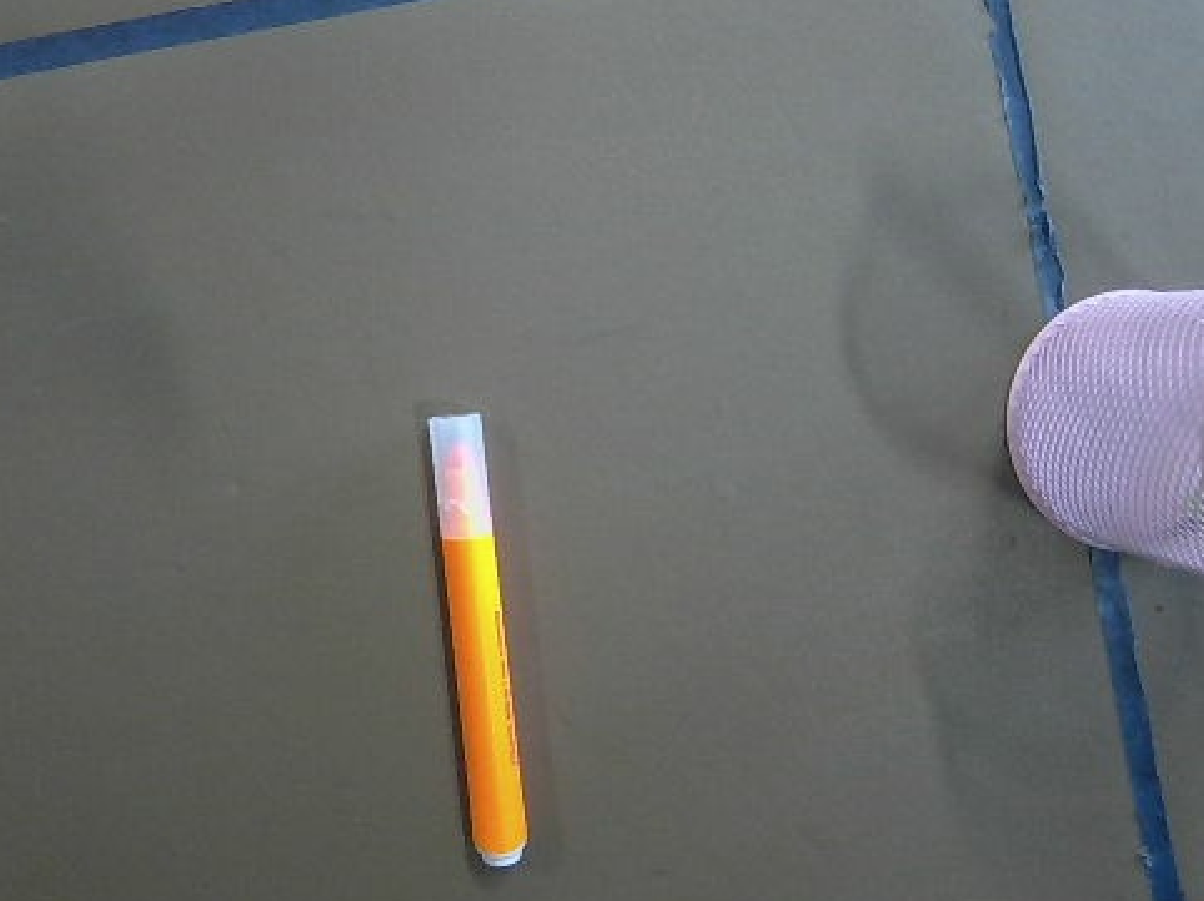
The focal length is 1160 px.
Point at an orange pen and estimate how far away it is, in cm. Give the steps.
Position in the image: (483, 685)
Edge pixels: (455, 418), (502, 867)
Apparent size = √((502 − 455)² + (867 − 418)²) = 451 px
True size ≈ 13.3 cm
Depth = focal length × true size ÷ apparent size = 1160 × 13.3 ÷ 451 = 34.2 cm
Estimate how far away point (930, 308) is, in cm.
36.1
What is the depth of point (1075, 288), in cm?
36.4
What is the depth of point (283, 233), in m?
0.346
